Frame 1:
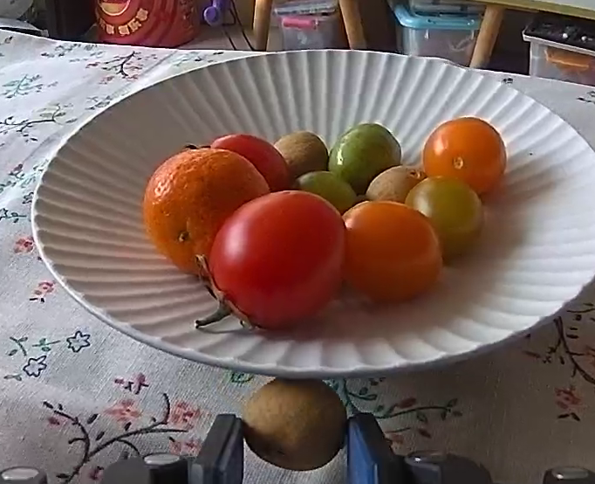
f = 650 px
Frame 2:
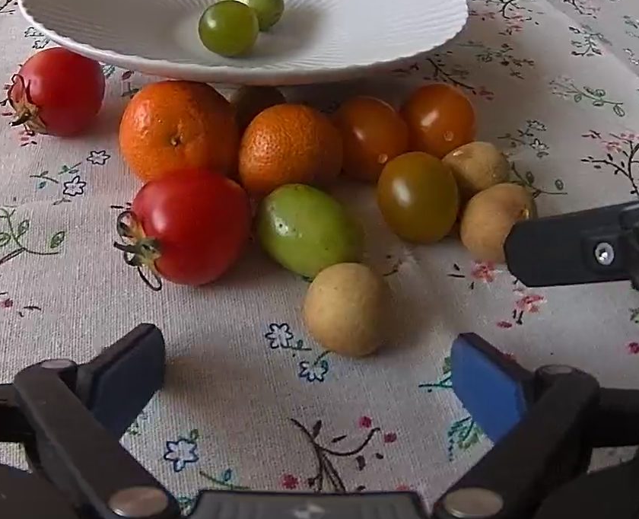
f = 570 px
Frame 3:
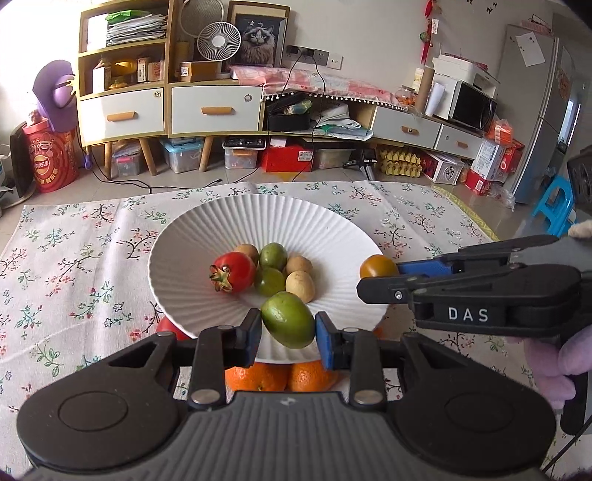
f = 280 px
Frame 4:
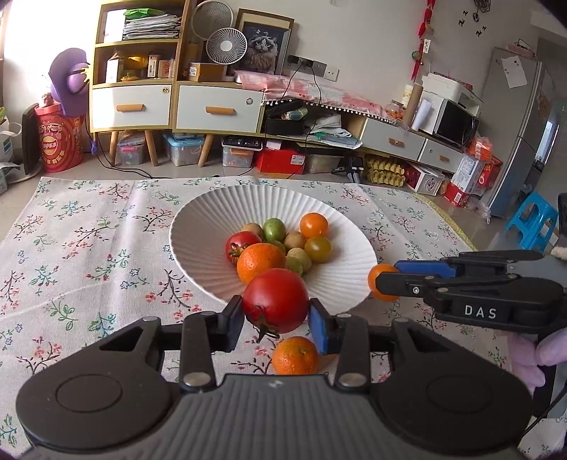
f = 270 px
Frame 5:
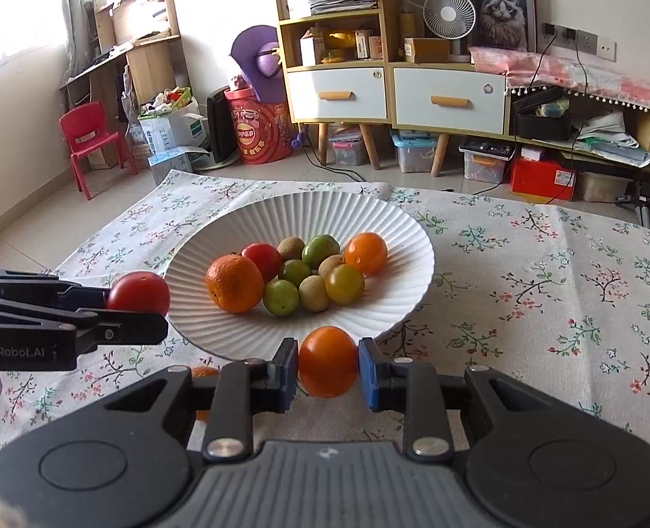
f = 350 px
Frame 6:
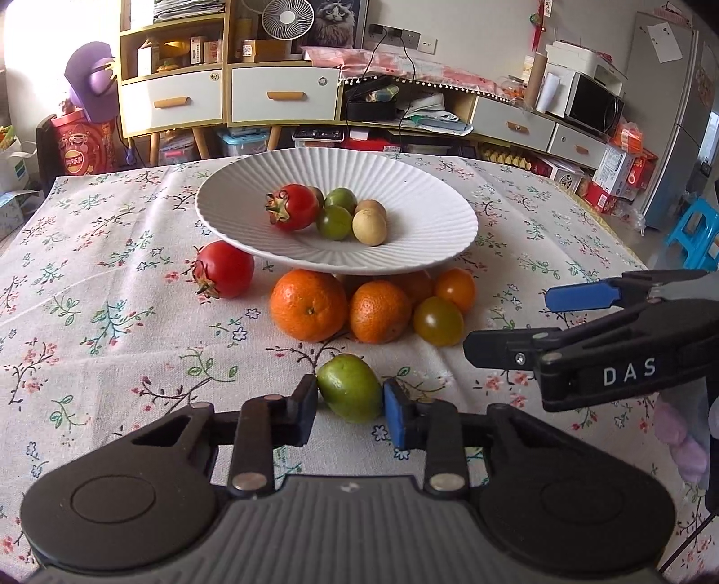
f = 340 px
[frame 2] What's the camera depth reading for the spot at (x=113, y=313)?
That's 16.6 cm.

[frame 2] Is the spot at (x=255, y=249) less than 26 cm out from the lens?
Yes

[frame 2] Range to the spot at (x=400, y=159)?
Looks like 19.2 cm.

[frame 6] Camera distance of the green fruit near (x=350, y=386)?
About 14.3 cm from the camera.

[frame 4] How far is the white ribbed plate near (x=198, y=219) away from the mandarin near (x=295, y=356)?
About 17.0 cm, straight-line.

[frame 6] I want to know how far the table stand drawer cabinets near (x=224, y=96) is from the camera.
88.8 cm from the camera.

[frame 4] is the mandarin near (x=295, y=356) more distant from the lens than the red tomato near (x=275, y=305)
Yes

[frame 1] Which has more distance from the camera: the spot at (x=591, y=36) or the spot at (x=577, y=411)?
It would be the spot at (x=591, y=36).

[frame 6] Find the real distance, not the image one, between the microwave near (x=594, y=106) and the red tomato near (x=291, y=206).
Roughly 174.3 cm.

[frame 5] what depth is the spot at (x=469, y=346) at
Looks like 22.1 cm.

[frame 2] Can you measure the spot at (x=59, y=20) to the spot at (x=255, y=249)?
Estimated: 12.8 cm.

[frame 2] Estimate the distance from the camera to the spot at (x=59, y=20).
Estimated at 20.1 cm.

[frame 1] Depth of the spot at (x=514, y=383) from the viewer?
Around 19.4 cm.

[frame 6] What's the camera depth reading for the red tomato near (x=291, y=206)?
Estimated at 22.1 cm.

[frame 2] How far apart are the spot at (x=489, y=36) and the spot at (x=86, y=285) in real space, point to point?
Approximately 26.9 cm.

